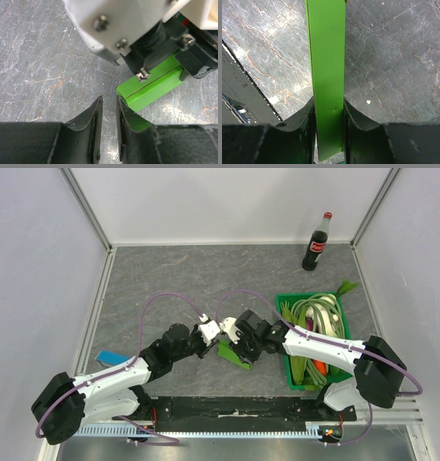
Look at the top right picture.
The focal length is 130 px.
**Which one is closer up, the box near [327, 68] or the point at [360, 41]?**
the box near [327, 68]

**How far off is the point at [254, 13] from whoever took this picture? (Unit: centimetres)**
17.7 centimeters

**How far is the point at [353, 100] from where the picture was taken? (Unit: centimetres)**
21.2 centimeters

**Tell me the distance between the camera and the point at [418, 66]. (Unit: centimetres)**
18.4 centimeters

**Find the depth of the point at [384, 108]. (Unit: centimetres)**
21.2 centimeters

